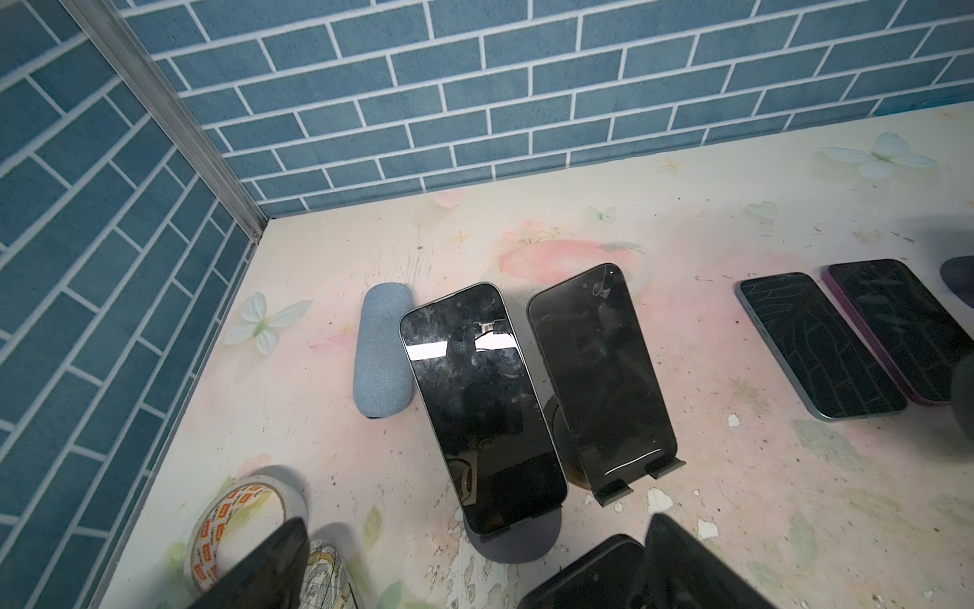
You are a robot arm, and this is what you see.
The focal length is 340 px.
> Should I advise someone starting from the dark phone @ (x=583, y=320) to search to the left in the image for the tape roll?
Yes
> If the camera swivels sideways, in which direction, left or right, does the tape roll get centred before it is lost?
Left
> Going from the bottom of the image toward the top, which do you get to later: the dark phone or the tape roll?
The dark phone
